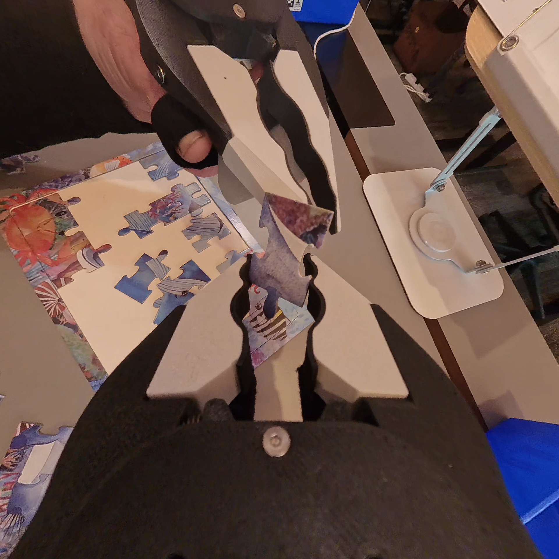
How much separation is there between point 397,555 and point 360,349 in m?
0.044

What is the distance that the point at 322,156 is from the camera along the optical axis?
0.129 meters

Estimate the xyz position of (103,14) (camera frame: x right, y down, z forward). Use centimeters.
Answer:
(-10.0, -15.0, 13.3)

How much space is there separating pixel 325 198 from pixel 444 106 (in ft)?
7.711

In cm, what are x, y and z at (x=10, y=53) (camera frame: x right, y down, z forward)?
(-17.7, -14.9, 15.4)

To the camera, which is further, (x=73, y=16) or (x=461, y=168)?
(x=461, y=168)

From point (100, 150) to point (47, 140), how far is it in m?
0.083

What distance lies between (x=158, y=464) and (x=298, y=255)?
8.5 centimetres

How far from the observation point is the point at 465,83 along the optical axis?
183.4 cm

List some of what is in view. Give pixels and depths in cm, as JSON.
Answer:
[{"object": "puzzle board", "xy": [100, 272], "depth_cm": 24.7}]

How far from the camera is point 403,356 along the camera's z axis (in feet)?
0.238

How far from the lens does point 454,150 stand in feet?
5.280

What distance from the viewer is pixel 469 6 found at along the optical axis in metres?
1.688

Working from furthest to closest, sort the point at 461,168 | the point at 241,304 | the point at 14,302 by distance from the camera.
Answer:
the point at 461,168, the point at 14,302, the point at 241,304

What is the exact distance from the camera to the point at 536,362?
1.055 ft

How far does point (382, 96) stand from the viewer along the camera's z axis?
423mm

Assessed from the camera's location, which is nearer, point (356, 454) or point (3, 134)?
point (356, 454)

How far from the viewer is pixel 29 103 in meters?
0.177
